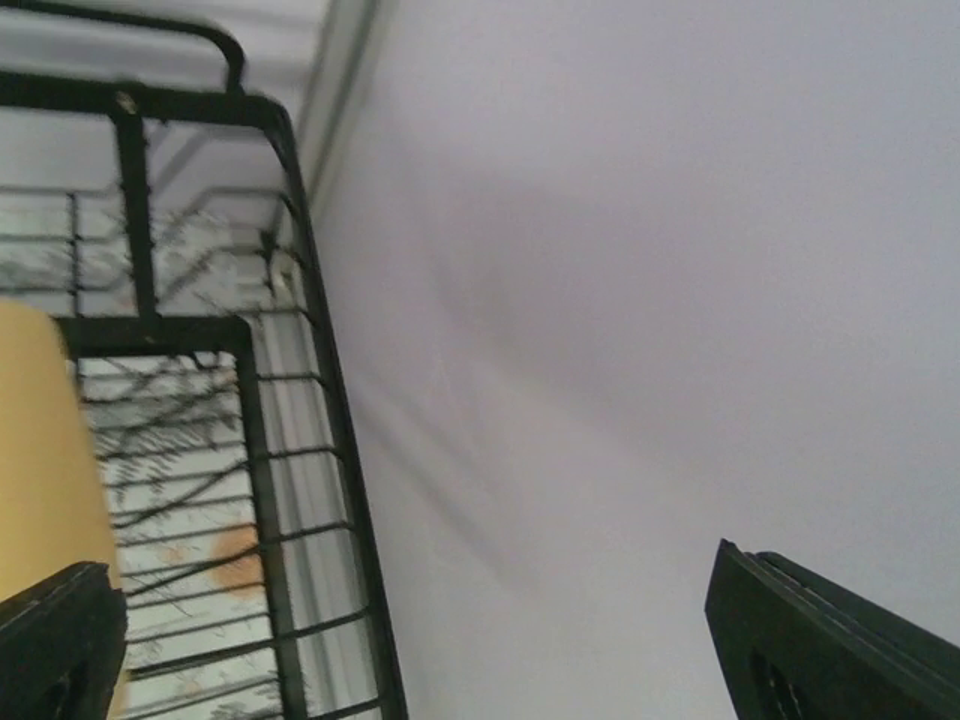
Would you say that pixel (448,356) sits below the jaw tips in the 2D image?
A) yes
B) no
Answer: B
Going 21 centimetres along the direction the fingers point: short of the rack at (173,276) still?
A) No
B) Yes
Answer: B
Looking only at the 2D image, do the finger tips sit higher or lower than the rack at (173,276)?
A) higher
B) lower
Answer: B
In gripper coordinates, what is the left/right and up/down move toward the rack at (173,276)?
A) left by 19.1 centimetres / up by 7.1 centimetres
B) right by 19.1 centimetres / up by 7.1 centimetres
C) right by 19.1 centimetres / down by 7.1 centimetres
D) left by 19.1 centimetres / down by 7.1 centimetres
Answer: D
